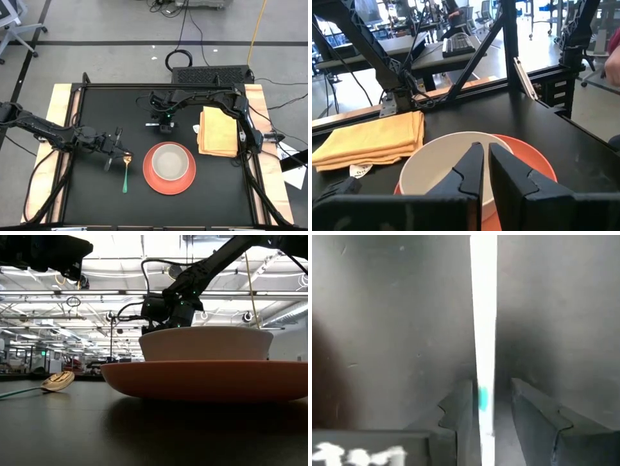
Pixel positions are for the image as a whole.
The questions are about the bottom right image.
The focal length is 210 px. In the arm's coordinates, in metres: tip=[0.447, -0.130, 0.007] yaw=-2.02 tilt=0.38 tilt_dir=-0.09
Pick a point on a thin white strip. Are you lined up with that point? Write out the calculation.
Thin white strip: pixel (483, 311)
Where the gripper would land: (491, 383)
Offset right in the image ≈ -0.005 m
Offset up in the image ≈ 0.042 m
Image right, in the arm's axes = (cos(yaw), sin(yaw)) = (cos(-2.02), sin(-2.02)) = (-0.434, -0.901)
Image up, in the arm's axes = (-sin(yaw), cos(yaw)) = (0.901, -0.434)
Move = offset right · image right + offset up · image up = -0.005 · (-0.434, -0.901) + 0.042 · (0.901, -0.434) = (0.040, -0.014) m
Target = tip + move = (0.447, -0.130) + (0.040, -0.014) = (0.487, -0.144) m
Distance to move = √(0.040² + (-0.014)²) = 0.042 m
Lined up (within 0.02 m)? 0.042 ≥ 0.02, so no
